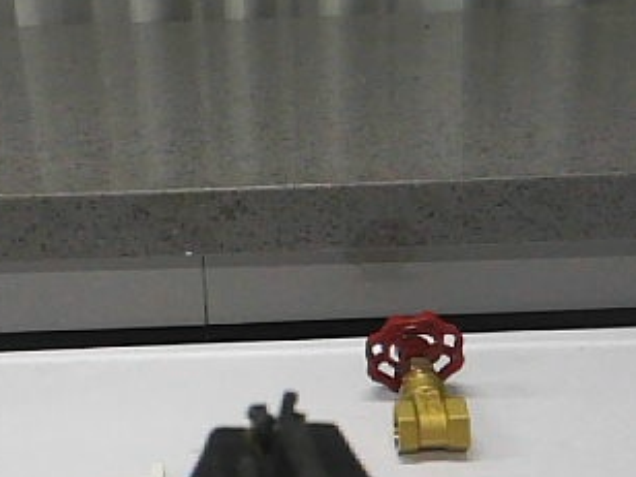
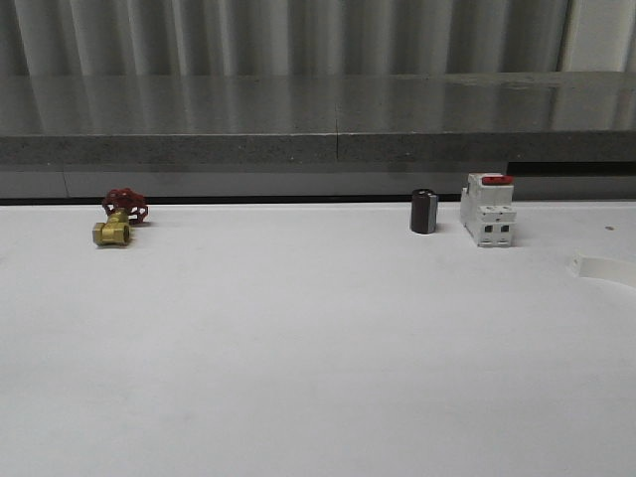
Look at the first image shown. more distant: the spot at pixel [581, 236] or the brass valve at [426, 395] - the spot at pixel [581, 236]
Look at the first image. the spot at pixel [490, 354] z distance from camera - 58.8 centimeters
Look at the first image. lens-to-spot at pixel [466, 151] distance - 62.9 centimeters
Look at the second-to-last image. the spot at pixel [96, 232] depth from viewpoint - 57.7 centimeters
